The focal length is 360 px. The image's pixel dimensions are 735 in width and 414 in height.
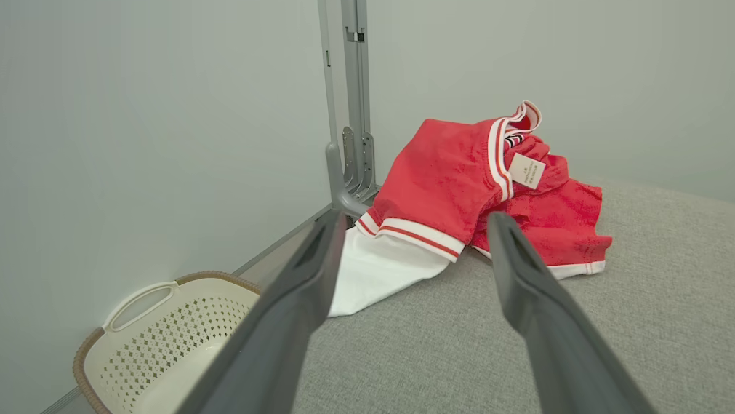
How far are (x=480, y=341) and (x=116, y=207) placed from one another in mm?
562

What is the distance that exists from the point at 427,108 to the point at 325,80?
255mm

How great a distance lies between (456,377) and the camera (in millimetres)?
231

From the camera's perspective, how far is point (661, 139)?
0.629 metres

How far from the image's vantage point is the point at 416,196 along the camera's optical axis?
0.338 m

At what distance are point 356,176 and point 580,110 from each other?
0.586 m

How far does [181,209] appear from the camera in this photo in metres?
0.641

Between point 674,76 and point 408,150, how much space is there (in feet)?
1.840

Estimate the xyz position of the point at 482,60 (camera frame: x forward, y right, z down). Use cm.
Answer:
(75.3, 25.1, -32.0)

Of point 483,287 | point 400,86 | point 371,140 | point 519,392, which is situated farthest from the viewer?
point 371,140

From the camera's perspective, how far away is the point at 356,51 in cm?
90.4

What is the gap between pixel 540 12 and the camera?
2.141ft

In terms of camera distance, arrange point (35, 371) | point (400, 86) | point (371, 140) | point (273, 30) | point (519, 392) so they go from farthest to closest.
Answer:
1. point (371, 140)
2. point (400, 86)
3. point (273, 30)
4. point (35, 371)
5. point (519, 392)

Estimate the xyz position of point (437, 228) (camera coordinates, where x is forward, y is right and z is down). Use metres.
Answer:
(0.294, 0.059, 0.018)

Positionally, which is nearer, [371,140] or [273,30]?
[273,30]

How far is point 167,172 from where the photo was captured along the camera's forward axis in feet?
1.985

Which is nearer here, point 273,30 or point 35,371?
point 35,371

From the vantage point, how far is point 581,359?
62 mm

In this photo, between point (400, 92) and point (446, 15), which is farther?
point (400, 92)

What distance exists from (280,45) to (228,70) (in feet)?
0.415

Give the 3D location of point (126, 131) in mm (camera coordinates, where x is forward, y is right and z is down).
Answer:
(539, -351, -110)

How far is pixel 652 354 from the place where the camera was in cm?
22.2

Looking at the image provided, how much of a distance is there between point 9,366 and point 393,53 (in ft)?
2.923
